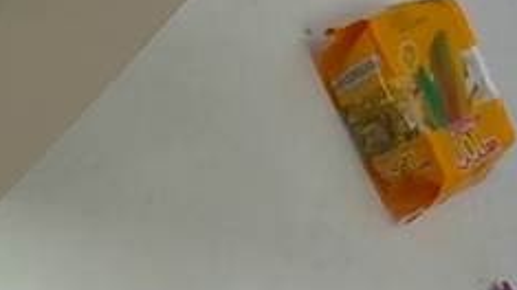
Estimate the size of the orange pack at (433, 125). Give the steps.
Actual size ≈ 15.0 cm
Endpoints: (379, 16), (463, 185)
Apparent size = sqrt((463 - 379)^2 + (185 - 16)^2) = 189 px
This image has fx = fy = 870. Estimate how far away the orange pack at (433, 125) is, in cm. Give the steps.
Depth = focal length * actual size / apparent size = 870 * 15.0 / 189 = 69.0 cm
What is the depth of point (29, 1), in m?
0.315
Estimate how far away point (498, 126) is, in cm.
74.2
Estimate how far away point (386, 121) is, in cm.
68.9
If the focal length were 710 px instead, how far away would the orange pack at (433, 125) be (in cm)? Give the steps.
Depth = focal length * actual size / apparent size = 710 * 15.0 / 189 = 56.3 cm
